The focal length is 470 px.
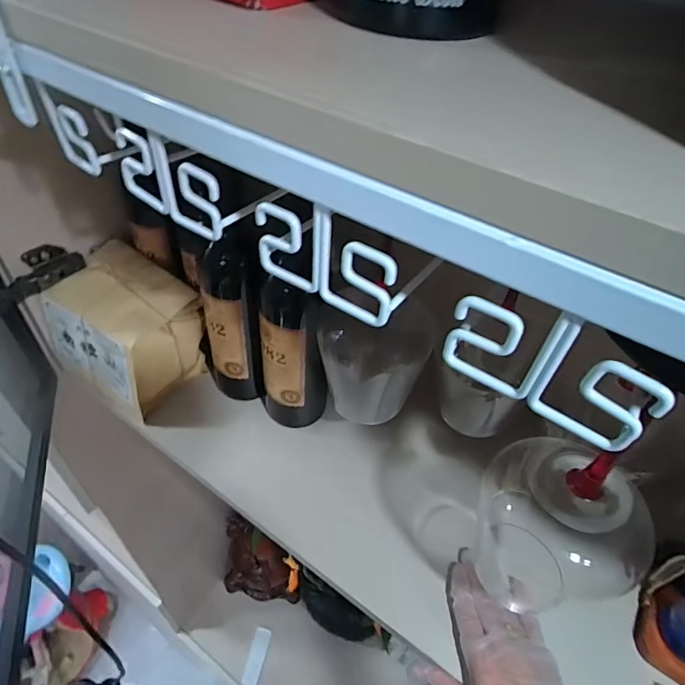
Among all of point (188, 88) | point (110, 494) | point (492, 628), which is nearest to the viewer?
point (188, 88)

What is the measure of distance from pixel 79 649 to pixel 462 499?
2.06 m

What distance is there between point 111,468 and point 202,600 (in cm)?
45.3

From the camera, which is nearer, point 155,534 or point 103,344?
point 103,344

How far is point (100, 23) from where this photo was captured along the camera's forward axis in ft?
0.90

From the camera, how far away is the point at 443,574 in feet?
1.48

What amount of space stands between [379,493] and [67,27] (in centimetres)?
45.8

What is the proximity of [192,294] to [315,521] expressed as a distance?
0.28 meters

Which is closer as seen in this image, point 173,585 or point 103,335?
point 103,335

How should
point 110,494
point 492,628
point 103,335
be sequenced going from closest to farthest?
point 492,628
point 103,335
point 110,494

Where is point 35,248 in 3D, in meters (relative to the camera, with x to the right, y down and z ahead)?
(-0.331, -0.101, 0.508)

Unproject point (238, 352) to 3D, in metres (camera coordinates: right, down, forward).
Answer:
(-0.113, 0.011, 0.512)

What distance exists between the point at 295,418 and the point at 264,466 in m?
0.06

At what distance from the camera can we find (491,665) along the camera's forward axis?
1.227 feet

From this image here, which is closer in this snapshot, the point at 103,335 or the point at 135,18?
the point at 135,18

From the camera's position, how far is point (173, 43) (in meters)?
0.30

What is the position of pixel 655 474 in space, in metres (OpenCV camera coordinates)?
(0.276, 0.116, 0.416)

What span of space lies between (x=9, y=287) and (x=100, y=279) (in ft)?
0.29

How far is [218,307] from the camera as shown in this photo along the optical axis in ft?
1.58

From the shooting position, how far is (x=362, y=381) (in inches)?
16.79

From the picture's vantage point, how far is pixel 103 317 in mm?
499

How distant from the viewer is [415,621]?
423 millimetres

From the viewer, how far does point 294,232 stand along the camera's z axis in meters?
0.21
